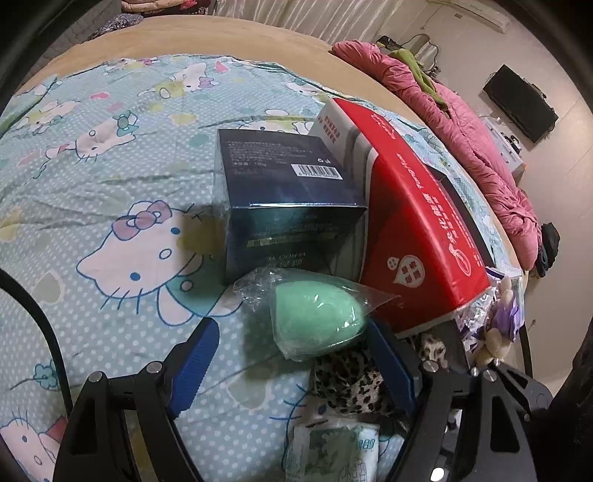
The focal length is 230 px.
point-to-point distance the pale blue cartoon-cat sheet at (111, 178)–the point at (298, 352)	18.7 centimeters.
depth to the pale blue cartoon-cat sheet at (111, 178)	12.9 centimeters.
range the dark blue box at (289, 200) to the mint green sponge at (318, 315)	5.5 centimeters.
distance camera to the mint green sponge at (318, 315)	10.4 centimeters.
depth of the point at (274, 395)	11.6 centimeters.
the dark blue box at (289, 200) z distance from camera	10.2 centimeters.
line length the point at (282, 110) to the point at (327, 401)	33.0 centimeters.
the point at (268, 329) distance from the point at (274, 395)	4.1 centimeters.
